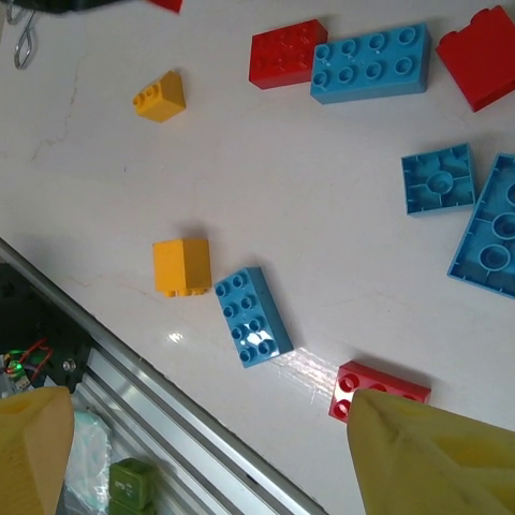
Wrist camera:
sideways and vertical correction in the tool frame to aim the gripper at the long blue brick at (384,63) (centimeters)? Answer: Right 9.8 cm; up 6.4 cm.
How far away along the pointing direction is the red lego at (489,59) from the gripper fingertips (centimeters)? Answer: ~16.4 cm.
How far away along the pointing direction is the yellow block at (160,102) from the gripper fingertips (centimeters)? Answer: ~28.7 cm.
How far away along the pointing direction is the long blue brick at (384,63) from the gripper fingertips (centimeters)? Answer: ~19.3 cm.
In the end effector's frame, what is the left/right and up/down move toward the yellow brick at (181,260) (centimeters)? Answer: Left 2.1 cm; down 7.0 cm.
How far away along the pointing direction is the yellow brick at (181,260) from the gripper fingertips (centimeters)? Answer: ~20.8 cm.
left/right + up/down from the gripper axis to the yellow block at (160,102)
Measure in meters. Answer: Left 0.040 m; up 0.032 m.
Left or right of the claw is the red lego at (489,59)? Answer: Right.
